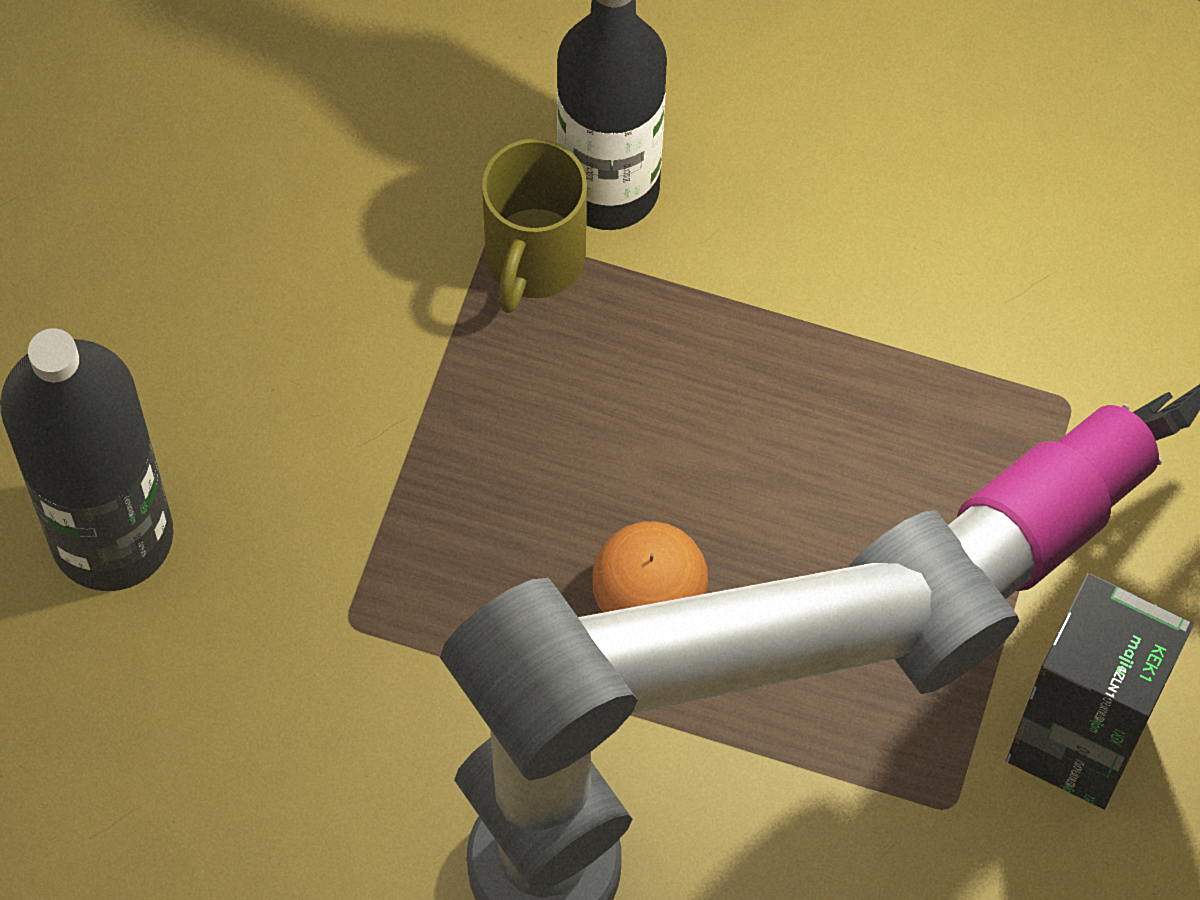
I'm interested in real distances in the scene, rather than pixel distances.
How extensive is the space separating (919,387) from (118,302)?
58.4 cm

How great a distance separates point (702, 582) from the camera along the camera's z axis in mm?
2406

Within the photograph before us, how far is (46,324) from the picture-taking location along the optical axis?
2.537m

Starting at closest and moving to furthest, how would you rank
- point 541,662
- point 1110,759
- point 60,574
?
point 541,662, point 1110,759, point 60,574

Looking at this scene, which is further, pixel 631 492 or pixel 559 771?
pixel 631 492

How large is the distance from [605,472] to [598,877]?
1.017ft

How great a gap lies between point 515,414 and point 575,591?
0.467 ft

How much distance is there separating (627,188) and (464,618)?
333mm

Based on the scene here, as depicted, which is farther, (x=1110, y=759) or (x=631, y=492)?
(x=631, y=492)

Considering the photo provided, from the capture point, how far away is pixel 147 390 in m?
2.518

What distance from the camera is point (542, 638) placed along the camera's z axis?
6.520 feet

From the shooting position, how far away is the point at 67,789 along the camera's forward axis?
2.400 m

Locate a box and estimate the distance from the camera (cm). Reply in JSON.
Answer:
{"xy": [1097, 690], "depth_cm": 222.5}

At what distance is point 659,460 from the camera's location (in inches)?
98.40

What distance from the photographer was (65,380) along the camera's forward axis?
2198 mm

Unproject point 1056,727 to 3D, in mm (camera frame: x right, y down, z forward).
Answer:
(302, 183, 2311)

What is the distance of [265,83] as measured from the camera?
8.583 feet

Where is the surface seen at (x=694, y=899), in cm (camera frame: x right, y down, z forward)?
(6.4, 30.5, 237.4)
